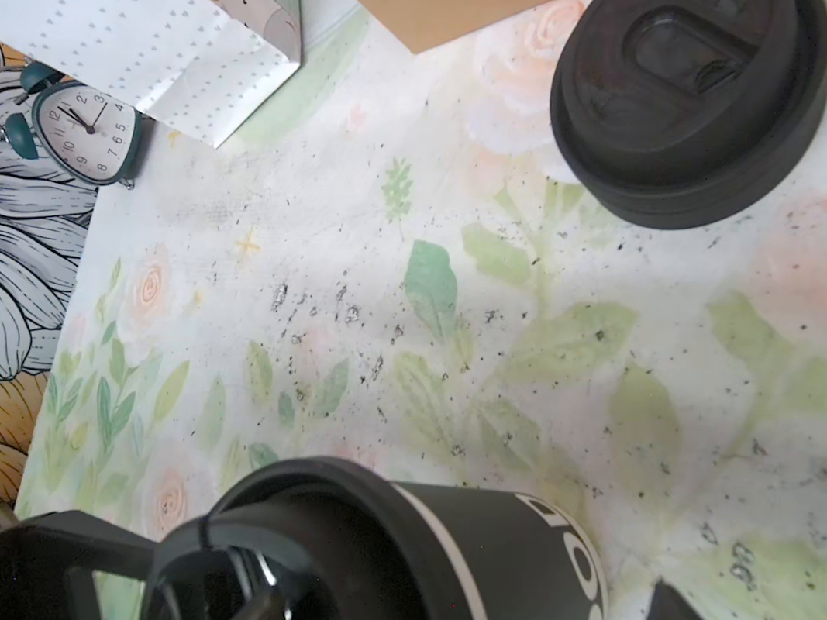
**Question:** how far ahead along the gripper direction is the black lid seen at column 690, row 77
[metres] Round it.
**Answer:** Looking down the gripper's axis, the fingertips are behind the black lid seen at column 690, row 77 by 0.12 m.

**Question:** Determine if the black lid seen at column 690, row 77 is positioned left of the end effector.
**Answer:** no

